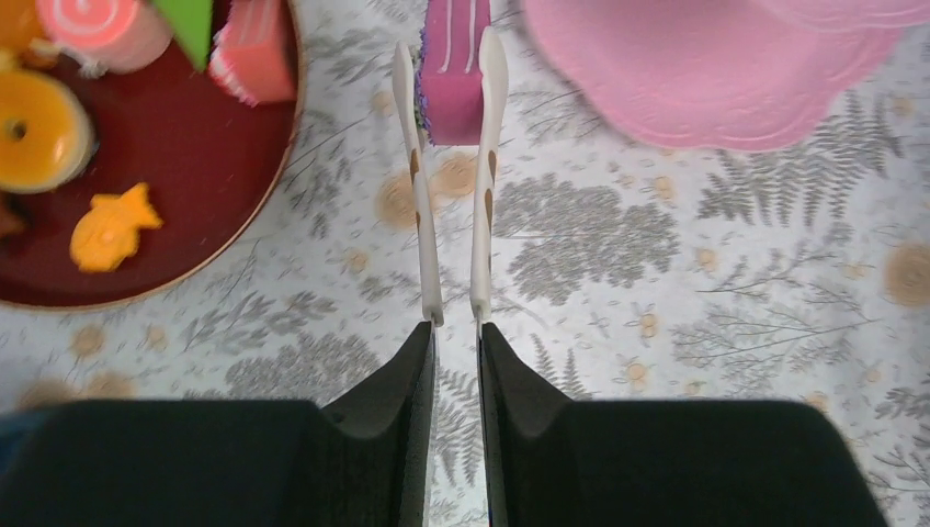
Input: How far must the fingertips go to be at the patterned cloth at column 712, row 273? (in mm) Leave out the unit.
Output: 252
